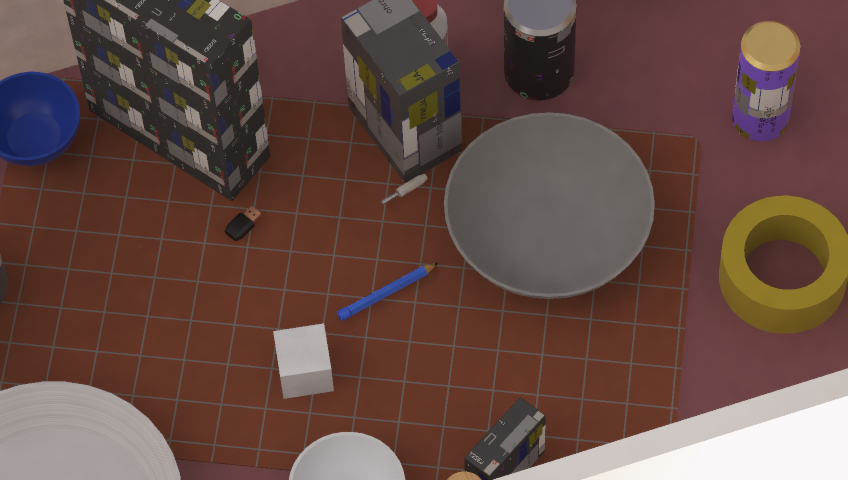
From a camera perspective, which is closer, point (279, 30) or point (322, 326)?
point (322, 326)

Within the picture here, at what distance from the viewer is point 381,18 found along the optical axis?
2.739m

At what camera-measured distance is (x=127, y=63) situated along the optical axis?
8.977 feet

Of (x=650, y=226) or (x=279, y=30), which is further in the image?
(x=279, y=30)

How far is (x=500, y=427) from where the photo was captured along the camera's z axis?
2636 millimetres

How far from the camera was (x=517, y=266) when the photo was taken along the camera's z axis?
2.791m

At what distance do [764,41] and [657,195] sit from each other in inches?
7.16

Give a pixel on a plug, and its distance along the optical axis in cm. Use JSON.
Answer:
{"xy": [242, 224], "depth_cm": 281.3}

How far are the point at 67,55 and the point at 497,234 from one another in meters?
0.774

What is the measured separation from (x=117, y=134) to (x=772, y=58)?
24.26 inches

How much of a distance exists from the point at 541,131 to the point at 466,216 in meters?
0.107

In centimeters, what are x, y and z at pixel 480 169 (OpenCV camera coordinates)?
(5.2, -6.5, 280.8)

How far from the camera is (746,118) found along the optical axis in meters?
2.823

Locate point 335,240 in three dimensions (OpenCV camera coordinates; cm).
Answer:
(-8.1, 0.0, 281.5)

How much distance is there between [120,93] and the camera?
280.3cm

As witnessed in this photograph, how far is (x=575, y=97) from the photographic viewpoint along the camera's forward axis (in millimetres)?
2882

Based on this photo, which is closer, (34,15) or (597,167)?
(597,167)

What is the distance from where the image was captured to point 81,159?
286.2 cm
